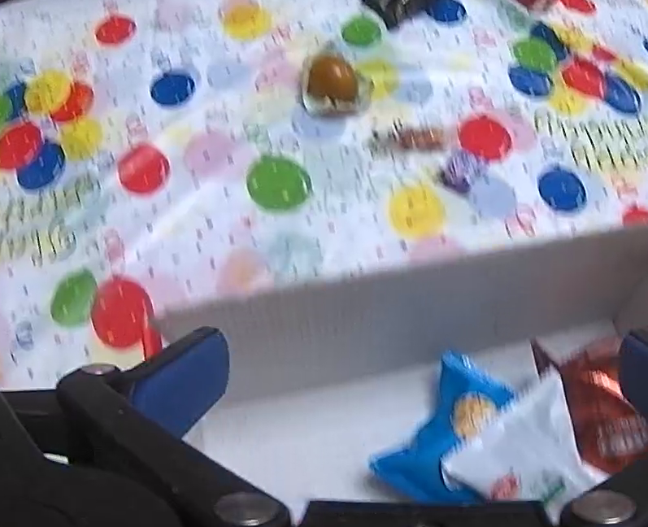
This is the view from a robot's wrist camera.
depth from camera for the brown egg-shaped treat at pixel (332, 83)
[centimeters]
roughly 45.6 cm
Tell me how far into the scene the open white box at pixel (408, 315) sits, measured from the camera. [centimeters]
roughly 30.1 cm
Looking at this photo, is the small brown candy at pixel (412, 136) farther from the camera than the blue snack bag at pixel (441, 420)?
yes
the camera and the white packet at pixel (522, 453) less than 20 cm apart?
no
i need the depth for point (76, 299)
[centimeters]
roughly 37.5 cm
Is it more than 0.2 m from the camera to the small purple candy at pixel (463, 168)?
yes
